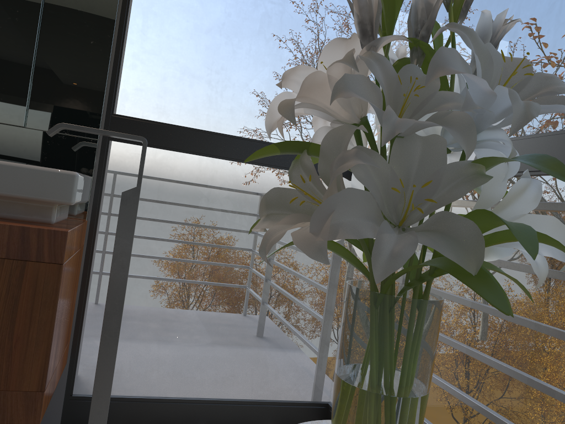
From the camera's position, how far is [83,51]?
164cm

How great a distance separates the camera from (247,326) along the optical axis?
7.52 m

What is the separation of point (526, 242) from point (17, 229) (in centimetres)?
111

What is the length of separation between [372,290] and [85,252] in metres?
1.27

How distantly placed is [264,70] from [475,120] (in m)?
4.00

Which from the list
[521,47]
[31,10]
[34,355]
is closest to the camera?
[34,355]

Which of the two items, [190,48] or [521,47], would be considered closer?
[521,47]

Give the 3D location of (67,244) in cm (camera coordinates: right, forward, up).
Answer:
(-54, 123, -9)

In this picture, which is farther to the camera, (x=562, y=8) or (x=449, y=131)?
(x=562, y=8)

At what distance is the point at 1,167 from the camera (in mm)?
1217

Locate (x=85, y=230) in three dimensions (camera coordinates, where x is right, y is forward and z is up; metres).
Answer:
(-0.65, 1.63, -0.08)

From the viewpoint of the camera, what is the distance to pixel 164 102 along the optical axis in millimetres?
4091

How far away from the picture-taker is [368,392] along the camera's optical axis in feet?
2.15

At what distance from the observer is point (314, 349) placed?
22.3ft

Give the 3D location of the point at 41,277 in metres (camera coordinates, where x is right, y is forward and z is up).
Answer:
(-0.59, 1.20, -0.17)

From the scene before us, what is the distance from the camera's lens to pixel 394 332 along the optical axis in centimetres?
65

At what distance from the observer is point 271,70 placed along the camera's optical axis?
4466 mm

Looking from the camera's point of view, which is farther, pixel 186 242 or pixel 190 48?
pixel 186 242

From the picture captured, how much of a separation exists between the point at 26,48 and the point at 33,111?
199 mm

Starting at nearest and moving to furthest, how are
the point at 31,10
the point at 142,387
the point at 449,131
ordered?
the point at 449,131, the point at 31,10, the point at 142,387

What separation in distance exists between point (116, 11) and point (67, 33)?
178mm

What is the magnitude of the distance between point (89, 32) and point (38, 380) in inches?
43.3

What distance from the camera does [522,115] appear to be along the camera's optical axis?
0.52 metres
